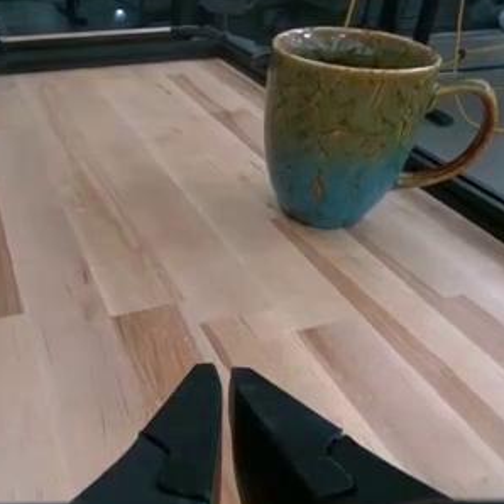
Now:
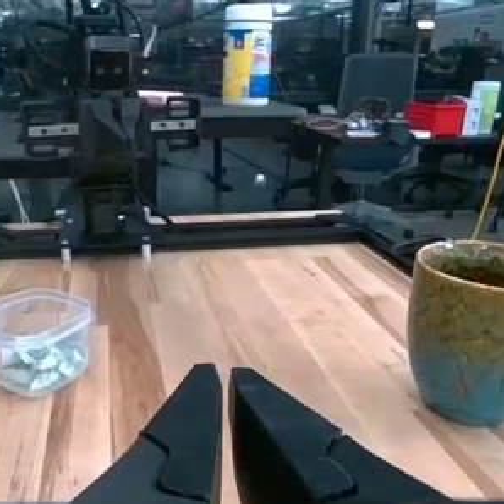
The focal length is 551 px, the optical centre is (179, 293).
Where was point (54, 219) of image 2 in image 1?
out of view
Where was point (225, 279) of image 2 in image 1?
[72, 102]
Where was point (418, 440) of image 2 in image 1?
[277, 248]
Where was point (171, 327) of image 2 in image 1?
[9, 155]
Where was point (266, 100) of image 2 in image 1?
out of view
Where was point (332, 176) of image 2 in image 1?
[193, 4]
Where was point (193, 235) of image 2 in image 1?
[31, 55]
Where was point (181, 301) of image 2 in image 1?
[20, 127]
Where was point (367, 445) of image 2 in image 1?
[226, 257]
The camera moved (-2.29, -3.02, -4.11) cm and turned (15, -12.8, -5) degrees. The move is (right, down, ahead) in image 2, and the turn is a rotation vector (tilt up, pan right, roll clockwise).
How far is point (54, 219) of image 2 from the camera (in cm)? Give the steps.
In image 1: out of view, so can't triangulate
Depth by eye ≈ 86.4 cm
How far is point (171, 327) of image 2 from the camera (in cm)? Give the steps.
In image 1: (9, 155)
Lens distortion: small
With the camera's turn undone = (9, 155) rotated by (-15, 12.8, 5) degrees = (146, 297)
Parallax in y = 297 - 327 = -30 px
Pixels from centre = 297 - 293 = 4 px
Depth = (focal length · move down - pixels from centre · move ahead) / parallax = (551 · (-3.02) - 4 · (-4.11)) / (-30) = (-1664.02 - (-16.44)) / (-30) = -1647.58 / (-30) = 54.9 cm
